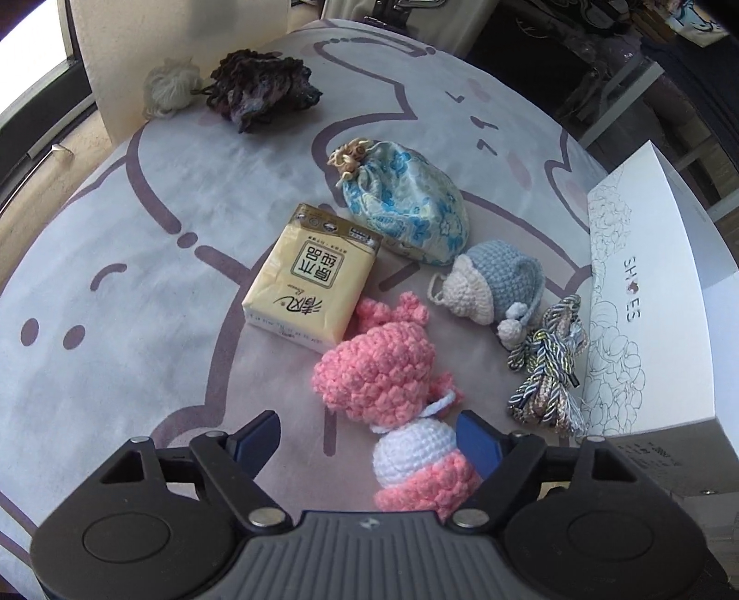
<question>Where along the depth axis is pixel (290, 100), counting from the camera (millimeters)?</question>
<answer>Around 228 millimeters</answer>
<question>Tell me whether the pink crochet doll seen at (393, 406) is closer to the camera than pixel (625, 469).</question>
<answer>No</answer>
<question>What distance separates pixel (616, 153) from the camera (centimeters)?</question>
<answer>Around 73.9 centimeters</answer>
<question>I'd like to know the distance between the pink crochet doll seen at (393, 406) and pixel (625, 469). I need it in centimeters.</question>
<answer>Around 10.3 centimeters</answer>
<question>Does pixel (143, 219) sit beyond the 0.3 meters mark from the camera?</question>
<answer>No</answer>
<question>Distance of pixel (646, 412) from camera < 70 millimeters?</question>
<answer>No</answer>
